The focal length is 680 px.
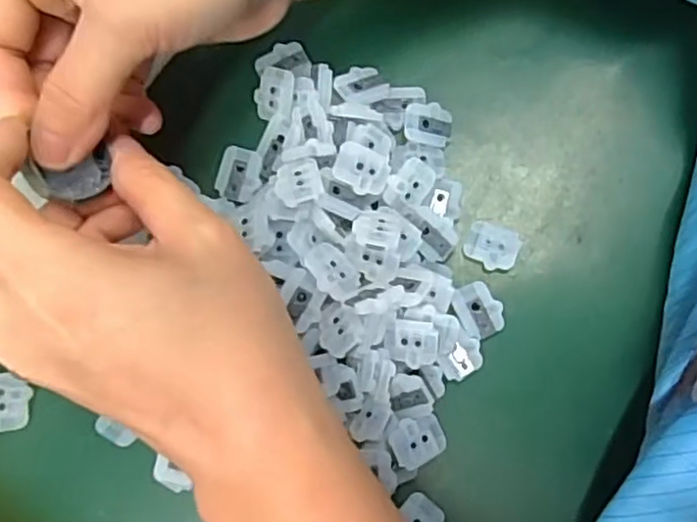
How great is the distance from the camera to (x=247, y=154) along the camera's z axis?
0.284 m

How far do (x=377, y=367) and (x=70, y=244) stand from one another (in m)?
0.114

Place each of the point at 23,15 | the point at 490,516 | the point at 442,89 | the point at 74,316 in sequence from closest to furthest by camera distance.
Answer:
the point at 74,316
the point at 23,15
the point at 490,516
the point at 442,89

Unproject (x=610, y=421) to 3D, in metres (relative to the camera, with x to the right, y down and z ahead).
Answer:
(0.102, 0.062, 0.258)

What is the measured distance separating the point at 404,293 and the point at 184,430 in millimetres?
89

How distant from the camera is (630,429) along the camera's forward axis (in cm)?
25.7

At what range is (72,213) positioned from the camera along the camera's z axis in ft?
0.787

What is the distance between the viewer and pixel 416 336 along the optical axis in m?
0.253

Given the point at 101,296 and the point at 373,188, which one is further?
the point at 373,188

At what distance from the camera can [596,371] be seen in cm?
26.2

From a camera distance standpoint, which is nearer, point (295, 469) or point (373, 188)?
point (295, 469)

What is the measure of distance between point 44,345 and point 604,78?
23.5 cm

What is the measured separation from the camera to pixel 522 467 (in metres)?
0.258

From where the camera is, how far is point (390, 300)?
24.5 centimetres

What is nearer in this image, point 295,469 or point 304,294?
point 295,469

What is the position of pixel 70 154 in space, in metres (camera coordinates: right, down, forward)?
(-0.086, -0.033, 0.222)

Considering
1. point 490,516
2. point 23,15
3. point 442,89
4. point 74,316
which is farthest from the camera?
point 442,89

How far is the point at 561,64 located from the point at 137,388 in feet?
0.696

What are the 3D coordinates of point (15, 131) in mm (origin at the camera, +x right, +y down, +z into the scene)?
(-100, -39, 217)

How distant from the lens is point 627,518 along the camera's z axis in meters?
0.206

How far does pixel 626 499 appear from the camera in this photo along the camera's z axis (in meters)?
0.206

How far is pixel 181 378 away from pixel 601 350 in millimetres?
160

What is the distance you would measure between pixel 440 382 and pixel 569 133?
0.388 ft
